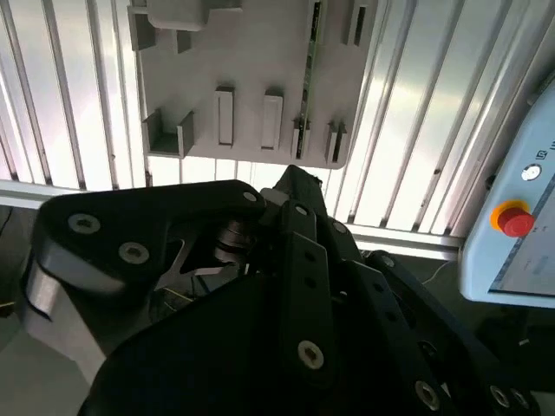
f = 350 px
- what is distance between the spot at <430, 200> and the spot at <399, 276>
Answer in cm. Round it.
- 31 cm
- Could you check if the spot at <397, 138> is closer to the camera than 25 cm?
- no
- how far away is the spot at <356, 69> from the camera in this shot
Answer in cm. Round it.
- 31 cm
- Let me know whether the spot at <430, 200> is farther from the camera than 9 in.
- yes
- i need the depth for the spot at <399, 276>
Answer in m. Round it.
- 0.12 m
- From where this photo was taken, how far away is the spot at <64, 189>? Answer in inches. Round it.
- 16 in
